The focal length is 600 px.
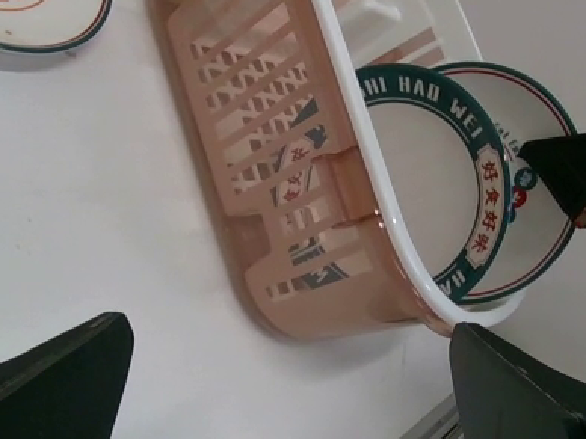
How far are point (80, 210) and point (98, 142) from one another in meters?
0.056

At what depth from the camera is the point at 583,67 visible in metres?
0.793

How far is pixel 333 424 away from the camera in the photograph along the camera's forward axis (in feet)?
1.659

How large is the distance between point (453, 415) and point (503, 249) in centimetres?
29.6

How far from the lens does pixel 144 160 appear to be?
0.441 meters

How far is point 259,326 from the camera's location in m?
0.475

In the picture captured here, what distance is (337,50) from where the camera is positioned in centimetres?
36.9

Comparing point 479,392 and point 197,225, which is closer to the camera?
point 479,392

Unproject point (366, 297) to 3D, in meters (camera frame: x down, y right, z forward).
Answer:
(0.052, 0.049, 0.389)

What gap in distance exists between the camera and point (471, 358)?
0.126m

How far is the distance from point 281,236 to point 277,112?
8.6 cm

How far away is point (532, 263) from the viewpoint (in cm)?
45.7

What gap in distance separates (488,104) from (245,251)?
0.742 ft

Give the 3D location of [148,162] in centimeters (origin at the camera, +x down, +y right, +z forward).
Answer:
(-4.1, -10.5, 44.3)

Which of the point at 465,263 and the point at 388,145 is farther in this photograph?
the point at 388,145

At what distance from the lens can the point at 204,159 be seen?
1.594 ft

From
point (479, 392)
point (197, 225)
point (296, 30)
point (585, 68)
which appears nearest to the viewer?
point (479, 392)

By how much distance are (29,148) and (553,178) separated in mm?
366

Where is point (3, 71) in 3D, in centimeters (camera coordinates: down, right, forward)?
(-9.0, -17.7, 37.4)

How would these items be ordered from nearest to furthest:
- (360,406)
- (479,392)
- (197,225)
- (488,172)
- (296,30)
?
(479,392) < (296,30) < (488,172) < (197,225) < (360,406)

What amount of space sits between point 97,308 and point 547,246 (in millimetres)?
332

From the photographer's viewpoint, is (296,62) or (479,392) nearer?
(479,392)

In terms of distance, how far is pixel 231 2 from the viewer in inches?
17.01
